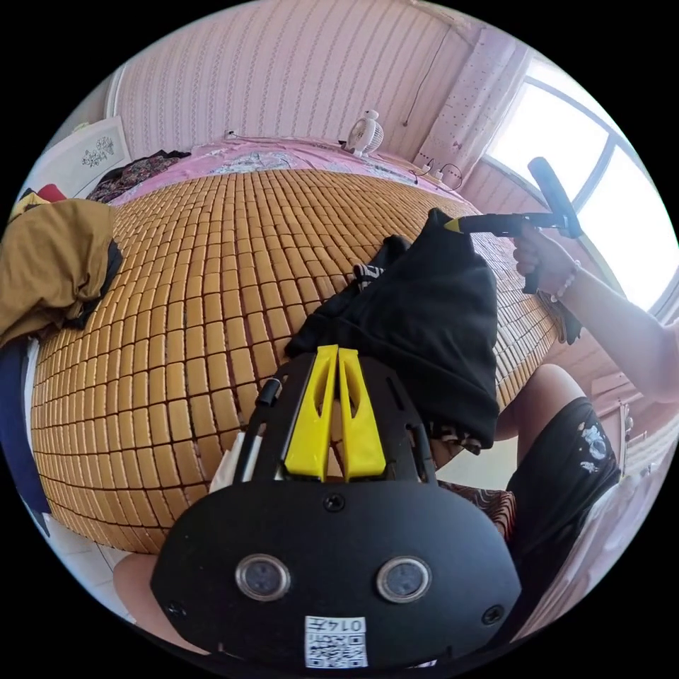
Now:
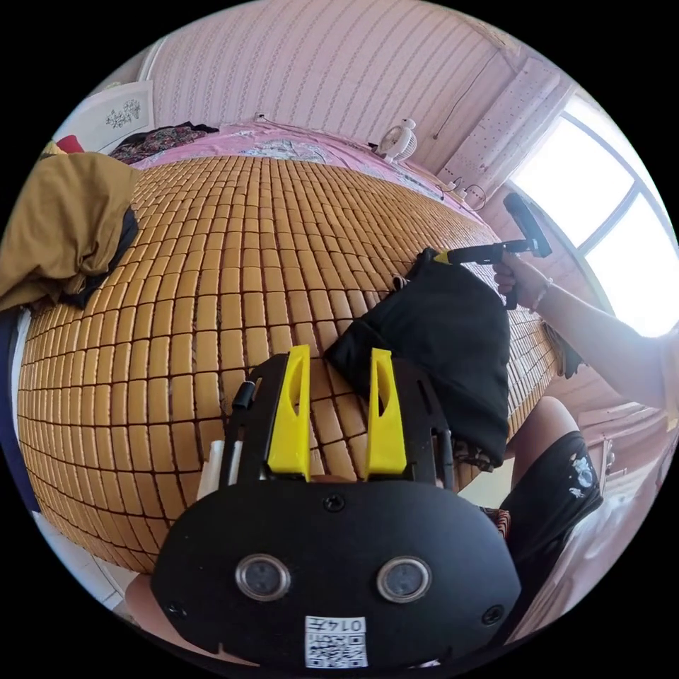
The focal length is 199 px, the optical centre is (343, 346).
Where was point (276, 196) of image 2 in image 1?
[238, 208]
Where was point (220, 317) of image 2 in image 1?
[185, 318]
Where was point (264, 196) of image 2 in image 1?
[227, 210]
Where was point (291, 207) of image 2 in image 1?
[251, 215]
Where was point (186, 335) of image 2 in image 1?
[160, 336]
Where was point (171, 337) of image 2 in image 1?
[149, 339]
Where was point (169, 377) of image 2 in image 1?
[147, 371]
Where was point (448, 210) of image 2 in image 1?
[422, 192]
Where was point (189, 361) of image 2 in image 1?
[162, 357]
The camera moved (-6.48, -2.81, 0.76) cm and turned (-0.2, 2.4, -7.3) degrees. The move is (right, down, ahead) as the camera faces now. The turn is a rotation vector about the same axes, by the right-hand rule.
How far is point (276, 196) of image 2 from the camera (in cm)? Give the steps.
Same point in image 1: (238, 208)
Lens distortion: too large to triangulate
Depth ≈ 30.7 cm
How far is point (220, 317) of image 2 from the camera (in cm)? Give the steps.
Same point in image 1: (185, 318)
Lens distortion: too large to triangulate
Depth ≈ 17.7 cm
